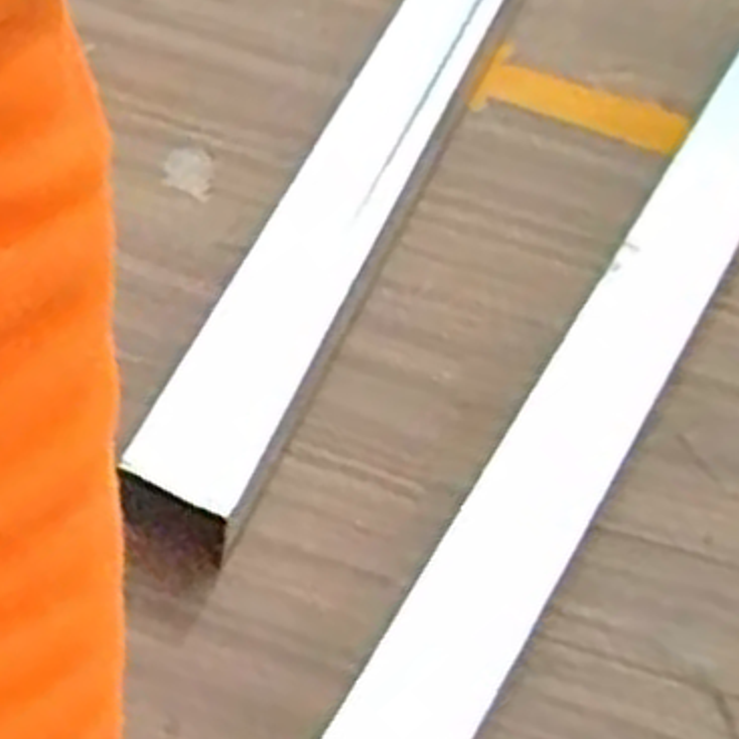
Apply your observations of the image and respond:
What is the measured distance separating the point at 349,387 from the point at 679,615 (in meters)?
0.153

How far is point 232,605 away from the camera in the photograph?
1.748 feet

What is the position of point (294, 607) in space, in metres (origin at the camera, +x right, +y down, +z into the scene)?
(-0.027, 0.086, 0.533)

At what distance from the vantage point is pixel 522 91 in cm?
70.5

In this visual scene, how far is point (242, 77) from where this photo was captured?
70.1cm

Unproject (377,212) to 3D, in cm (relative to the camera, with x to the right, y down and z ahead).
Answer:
(0.2, -6.4, 61.1)

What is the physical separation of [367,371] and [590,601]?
0.127 metres

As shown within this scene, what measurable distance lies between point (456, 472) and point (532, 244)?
130mm

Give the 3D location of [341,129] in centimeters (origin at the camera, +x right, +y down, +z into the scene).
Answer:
(-1.3, -10.4, 65.1)

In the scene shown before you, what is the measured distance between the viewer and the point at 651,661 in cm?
54.3

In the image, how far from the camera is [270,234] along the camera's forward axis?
2.003 feet

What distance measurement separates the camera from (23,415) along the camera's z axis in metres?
0.270

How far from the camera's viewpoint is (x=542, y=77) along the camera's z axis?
0.702 meters

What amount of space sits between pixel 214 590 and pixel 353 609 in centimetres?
5.1

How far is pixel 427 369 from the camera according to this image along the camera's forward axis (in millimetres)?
602

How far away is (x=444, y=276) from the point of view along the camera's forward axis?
637 mm
